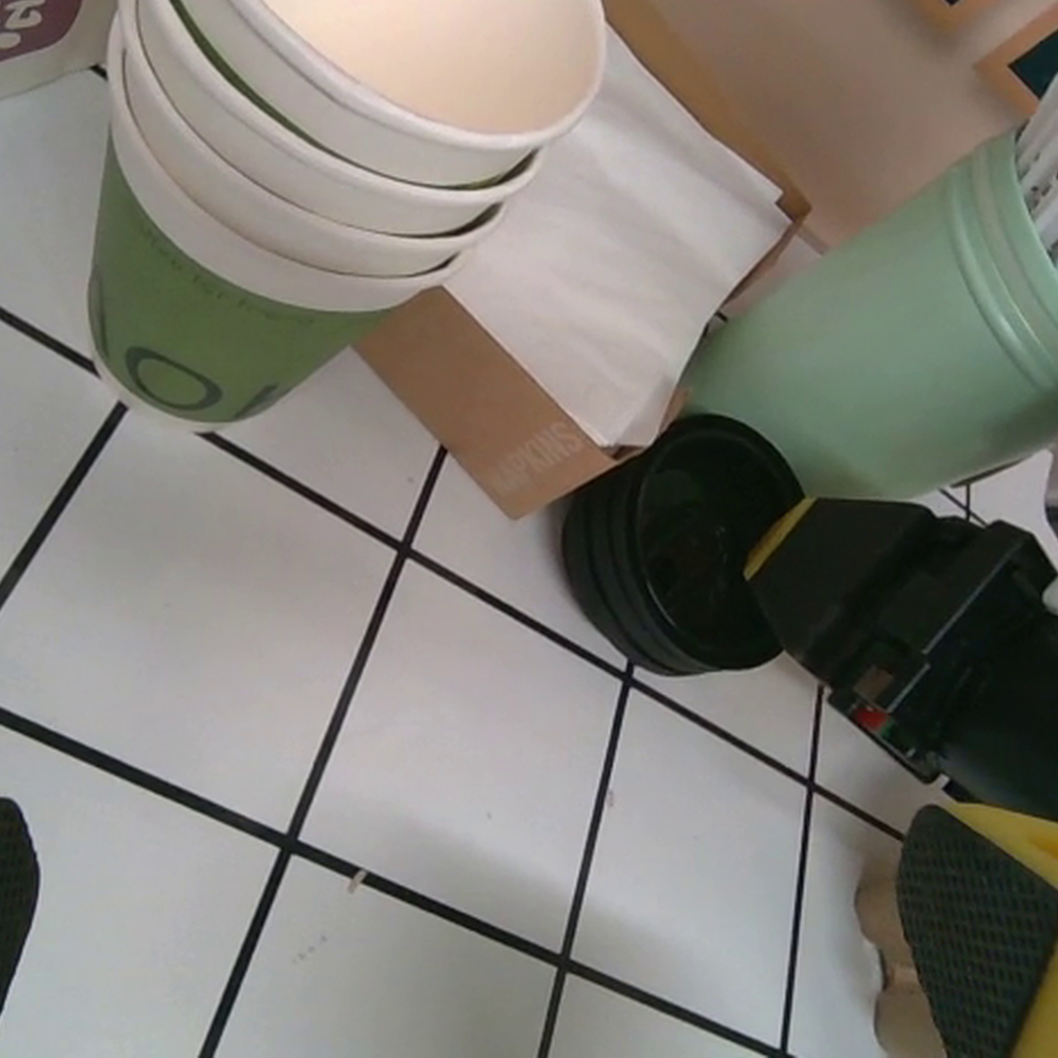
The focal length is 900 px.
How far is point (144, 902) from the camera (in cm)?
22.8
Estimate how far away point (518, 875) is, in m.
0.285
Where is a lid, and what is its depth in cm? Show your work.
Pixel: (675, 548)
Endpoints: (657, 674), (695, 413)
Size in the image = sqrt((695 - 657)^2 + (674 - 413)^2) = 264 px
True size: about 9.2 cm
Distance = focal length * true size / size in the image = 900 * 9.2 / 264 = 31.4 cm
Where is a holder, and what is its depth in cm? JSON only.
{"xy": [868, 355], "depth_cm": 31.5}
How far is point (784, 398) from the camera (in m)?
0.347
